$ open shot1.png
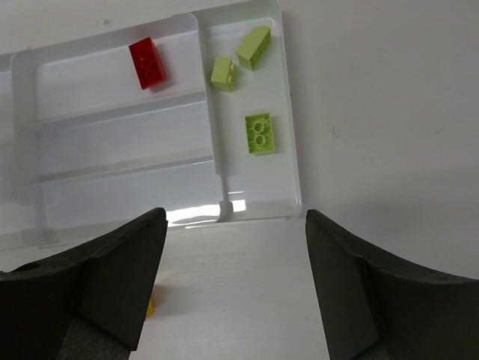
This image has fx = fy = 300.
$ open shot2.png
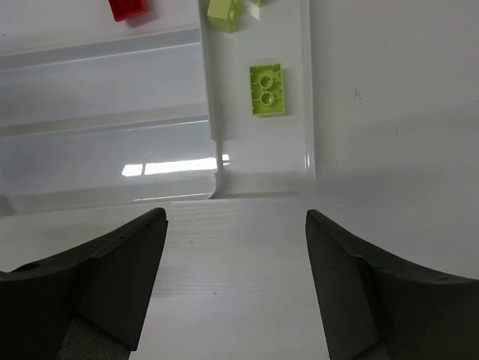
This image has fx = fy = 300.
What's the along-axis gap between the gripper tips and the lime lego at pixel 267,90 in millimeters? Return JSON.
{"value_mm": 163}
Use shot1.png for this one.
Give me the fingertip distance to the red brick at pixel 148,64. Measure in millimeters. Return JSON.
{"value_mm": 310}
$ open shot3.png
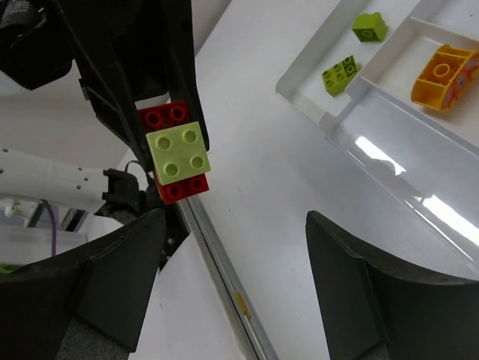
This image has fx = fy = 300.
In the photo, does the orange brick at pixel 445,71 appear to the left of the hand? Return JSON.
{"value": false}
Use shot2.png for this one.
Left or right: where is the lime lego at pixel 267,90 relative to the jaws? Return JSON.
{"value": "right"}
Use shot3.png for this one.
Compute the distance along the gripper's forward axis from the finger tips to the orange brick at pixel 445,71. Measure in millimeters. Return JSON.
{"value_mm": 184}
